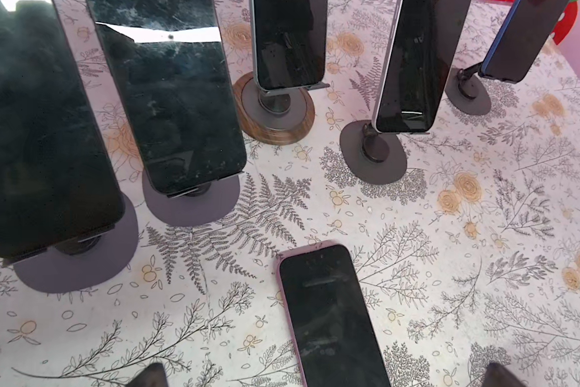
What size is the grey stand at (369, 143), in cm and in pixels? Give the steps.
Actual size ~ 8.1 cm
Endpoints: (360, 120), (386, 184)
Apparent size = sqrt((386 - 360)**2 + (184 - 120)**2) = 69 px
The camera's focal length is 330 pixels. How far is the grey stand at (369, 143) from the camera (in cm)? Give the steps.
Distance = focal length * actual size / apparent size = 330 * 8.1 / 69 = 38.7 cm
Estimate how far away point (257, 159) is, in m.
0.344
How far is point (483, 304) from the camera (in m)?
0.354
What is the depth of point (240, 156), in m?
0.262
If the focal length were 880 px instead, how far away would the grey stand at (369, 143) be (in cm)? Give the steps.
Distance = focal length * actual size / apparent size = 880 * 8.1 / 69 = 103.3 cm
